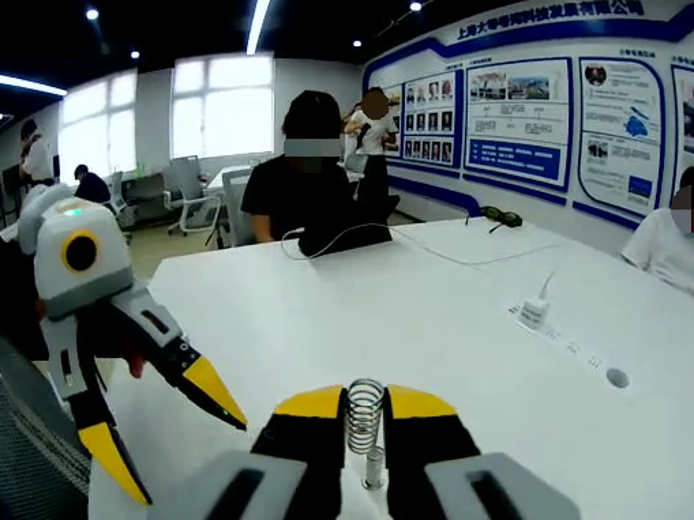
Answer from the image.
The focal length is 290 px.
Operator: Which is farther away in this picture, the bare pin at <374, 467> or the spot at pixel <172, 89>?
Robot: The spot at pixel <172, 89> sits farther back.
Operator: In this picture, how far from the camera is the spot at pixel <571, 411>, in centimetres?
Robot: 20.4cm.
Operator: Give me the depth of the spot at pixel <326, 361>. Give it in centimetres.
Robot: Somewhere near 32.4cm.
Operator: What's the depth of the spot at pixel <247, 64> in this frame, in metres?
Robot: Around 3.642m.
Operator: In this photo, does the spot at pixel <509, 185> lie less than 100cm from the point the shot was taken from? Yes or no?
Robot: No.
